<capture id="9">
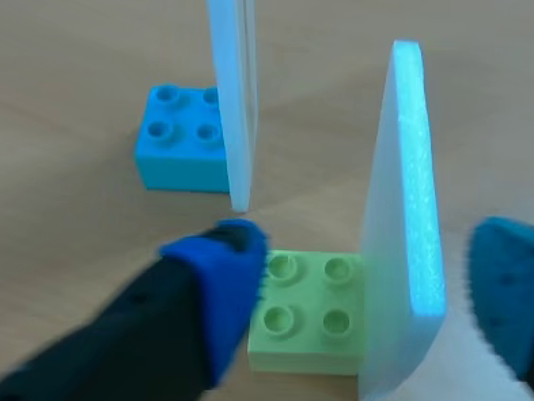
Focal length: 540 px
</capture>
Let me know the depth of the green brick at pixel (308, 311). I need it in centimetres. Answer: 15.0
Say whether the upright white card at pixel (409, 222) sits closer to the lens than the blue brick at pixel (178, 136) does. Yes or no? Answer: Yes.
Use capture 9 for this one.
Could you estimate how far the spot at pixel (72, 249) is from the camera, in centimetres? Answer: 18.1
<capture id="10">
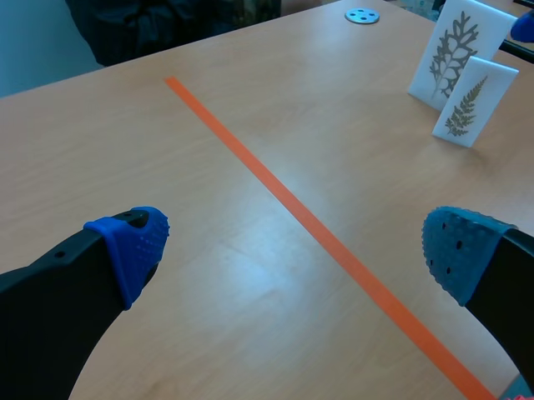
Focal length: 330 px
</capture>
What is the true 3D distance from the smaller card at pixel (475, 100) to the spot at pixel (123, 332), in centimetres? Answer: 48.4
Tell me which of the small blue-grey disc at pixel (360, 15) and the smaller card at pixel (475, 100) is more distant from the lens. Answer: small blue-grey disc
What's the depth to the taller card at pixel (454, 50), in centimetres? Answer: 44.9
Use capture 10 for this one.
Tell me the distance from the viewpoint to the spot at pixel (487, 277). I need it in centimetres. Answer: 8.6
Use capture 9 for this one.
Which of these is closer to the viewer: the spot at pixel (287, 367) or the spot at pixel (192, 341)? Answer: spot at pixel (192, 341)
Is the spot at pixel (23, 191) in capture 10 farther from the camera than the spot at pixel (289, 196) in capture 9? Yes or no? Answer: Yes.
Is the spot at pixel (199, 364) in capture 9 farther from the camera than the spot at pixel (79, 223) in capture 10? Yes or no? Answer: No.
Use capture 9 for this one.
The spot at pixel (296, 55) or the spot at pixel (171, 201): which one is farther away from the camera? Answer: spot at pixel (296, 55)
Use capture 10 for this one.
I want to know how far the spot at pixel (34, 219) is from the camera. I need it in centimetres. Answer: 36.1
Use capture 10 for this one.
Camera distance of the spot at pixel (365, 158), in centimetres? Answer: 43.7
